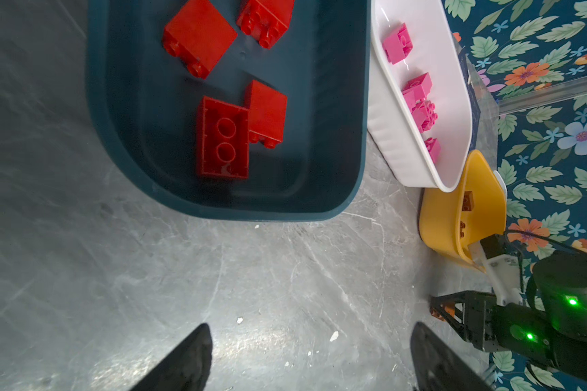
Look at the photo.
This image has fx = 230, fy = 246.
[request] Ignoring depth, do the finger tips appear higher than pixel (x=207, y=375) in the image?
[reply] Yes.
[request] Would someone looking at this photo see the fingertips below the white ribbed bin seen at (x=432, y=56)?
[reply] Yes.
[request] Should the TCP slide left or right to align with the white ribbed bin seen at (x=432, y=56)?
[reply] Right.
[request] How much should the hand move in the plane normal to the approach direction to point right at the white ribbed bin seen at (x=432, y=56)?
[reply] Right by 16.4 cm / up by 11.8 cm.
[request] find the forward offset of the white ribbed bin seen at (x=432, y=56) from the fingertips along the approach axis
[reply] Around 31.7 cm.
